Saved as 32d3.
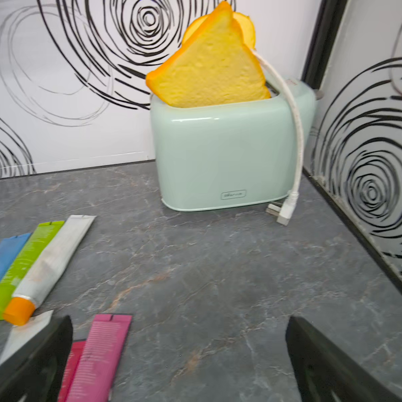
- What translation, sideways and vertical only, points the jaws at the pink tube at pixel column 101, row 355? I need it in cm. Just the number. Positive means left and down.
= (8.2, 14.8)
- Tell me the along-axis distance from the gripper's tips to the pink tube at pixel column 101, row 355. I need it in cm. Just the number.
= 7.7
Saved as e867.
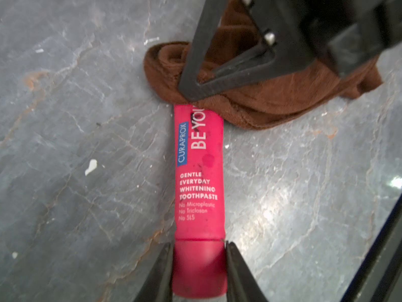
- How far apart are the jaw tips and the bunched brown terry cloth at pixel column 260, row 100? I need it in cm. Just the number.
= 10.1
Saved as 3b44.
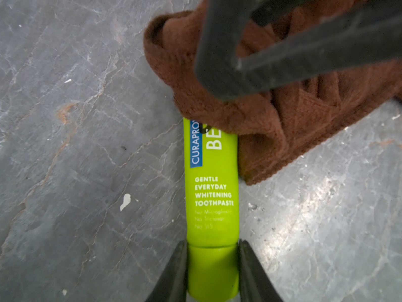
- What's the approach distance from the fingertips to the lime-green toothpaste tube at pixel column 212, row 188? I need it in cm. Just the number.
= 1.0
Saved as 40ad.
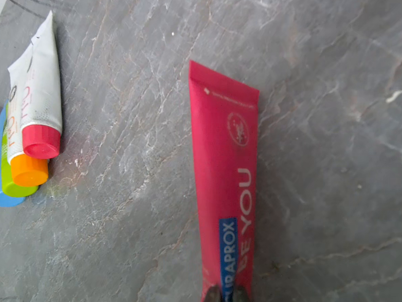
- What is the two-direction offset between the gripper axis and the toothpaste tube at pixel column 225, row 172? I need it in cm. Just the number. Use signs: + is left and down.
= (0.0, -4.5)
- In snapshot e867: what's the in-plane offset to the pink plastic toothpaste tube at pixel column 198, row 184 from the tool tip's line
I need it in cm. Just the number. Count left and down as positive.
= (0.0, -3.0)
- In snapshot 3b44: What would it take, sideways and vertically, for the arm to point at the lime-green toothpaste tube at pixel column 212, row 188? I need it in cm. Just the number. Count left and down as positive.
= (0.0, -3.1)
